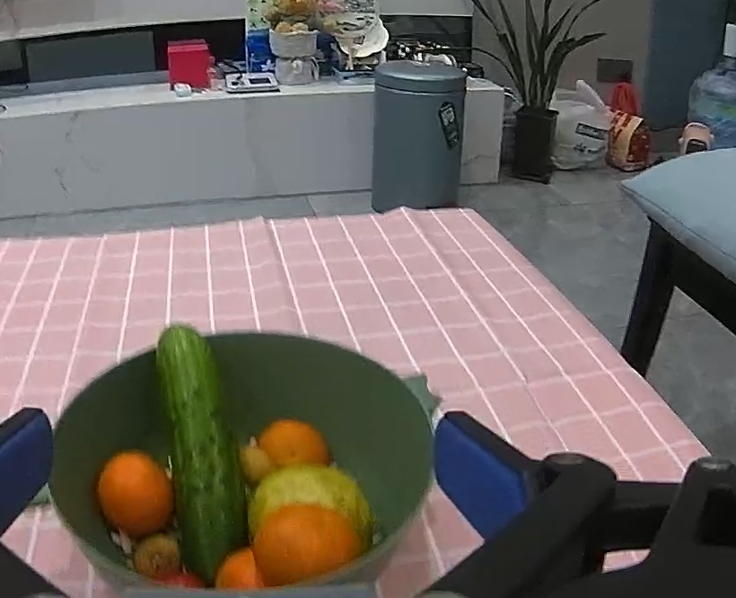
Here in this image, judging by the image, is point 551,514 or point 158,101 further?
point 158,101

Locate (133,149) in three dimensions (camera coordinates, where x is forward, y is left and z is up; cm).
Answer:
(173.3, 63.6, 40.9)

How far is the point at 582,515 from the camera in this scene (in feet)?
0.266

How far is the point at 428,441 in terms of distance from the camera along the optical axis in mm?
333

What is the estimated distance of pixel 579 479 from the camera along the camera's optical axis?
90 millimetres

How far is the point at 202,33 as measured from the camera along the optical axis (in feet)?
6.193

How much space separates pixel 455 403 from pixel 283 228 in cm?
34.2

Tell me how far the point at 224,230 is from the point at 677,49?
2.227 m

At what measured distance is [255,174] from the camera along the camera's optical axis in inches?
73.24

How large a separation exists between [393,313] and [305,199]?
136.2 cm

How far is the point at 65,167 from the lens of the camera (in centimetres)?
170.2

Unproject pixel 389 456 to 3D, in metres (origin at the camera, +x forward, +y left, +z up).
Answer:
(0.363, -0.014, -0.086)

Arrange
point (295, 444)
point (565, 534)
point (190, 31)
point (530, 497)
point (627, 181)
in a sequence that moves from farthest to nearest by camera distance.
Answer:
point (190, 31)
point (627, 181)
point (295, 444)
point (530, 497)
point (565, 534)

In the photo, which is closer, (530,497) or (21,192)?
(530,497)

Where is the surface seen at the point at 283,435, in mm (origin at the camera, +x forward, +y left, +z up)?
(393, 49, -81)

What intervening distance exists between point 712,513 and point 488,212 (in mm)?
1858

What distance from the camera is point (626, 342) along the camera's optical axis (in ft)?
2.705

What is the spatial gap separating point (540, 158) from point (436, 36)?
51.3cm

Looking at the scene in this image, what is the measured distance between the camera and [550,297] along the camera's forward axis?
0.634 metres

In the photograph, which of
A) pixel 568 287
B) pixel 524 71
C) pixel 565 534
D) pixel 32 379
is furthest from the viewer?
pixel 524 71

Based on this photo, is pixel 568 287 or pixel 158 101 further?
pixel 158 101

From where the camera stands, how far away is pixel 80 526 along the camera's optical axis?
0.995 feet

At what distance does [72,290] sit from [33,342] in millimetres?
94
